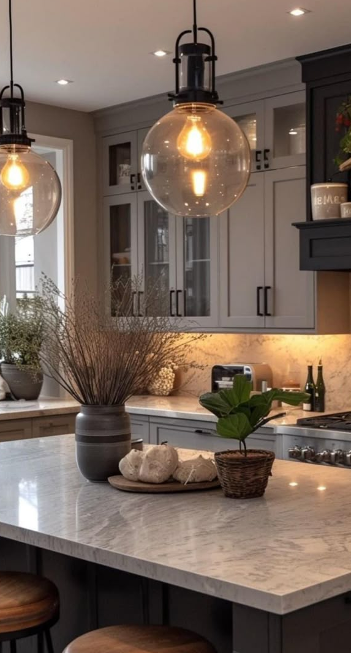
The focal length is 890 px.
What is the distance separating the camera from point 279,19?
4.02 meters

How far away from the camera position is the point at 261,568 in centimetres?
190

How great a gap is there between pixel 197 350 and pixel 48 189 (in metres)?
2.83

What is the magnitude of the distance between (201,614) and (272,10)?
2.66 m

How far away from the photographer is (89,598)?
2651mm

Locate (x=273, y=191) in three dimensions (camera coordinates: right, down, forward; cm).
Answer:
(53, -73, 486)

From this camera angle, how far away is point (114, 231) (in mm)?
5881

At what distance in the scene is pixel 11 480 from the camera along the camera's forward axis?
296cm

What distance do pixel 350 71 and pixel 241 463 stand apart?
2.62 metres

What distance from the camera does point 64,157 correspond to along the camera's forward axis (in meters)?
5.77

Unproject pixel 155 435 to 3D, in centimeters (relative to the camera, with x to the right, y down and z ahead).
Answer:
(-11, 63, 513)

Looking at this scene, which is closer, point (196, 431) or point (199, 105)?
point (199, 105)

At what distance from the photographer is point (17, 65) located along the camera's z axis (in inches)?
184

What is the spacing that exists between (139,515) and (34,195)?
119 cm

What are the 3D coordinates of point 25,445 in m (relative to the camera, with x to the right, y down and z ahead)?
(-0.63, 0.50, 3.76)

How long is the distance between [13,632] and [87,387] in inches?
33.8

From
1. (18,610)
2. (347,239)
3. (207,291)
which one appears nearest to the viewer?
(18,610)

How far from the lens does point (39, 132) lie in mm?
5607

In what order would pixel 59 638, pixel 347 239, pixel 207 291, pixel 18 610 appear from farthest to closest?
1. pixel 207 291
2. pixel 347 239
3. pixel 59 638
4. pixel 18 610

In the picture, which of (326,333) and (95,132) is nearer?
(326,333)

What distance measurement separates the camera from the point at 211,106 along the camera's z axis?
243 cm

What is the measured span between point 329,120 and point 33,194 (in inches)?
82.2
